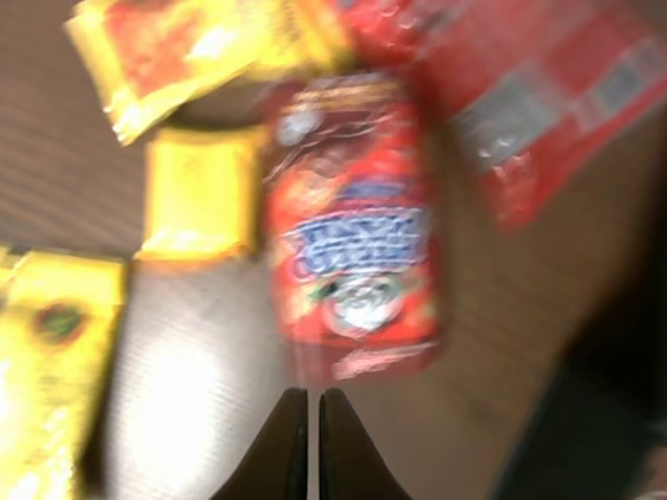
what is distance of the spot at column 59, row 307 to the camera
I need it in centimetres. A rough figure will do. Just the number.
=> 24
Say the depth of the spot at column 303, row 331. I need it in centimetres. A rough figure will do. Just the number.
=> 22
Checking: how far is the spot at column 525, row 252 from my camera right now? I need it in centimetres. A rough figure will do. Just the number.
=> 25
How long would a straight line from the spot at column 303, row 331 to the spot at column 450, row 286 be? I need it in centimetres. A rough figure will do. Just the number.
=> 9
